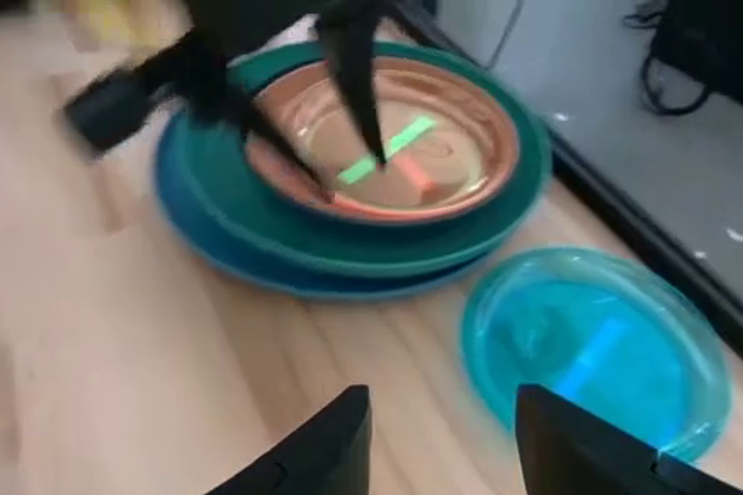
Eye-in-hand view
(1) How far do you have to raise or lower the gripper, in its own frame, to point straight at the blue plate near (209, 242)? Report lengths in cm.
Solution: down 2.2 cm
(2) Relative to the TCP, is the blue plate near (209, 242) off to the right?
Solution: nope
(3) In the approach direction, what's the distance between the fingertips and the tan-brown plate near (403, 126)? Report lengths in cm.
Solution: 33.9 cm
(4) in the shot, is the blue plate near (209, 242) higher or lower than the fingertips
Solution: higher
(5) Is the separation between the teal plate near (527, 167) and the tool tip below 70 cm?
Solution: yep
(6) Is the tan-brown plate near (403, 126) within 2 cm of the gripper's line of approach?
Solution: nope
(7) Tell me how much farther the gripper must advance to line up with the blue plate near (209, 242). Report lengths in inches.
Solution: 8.9 in
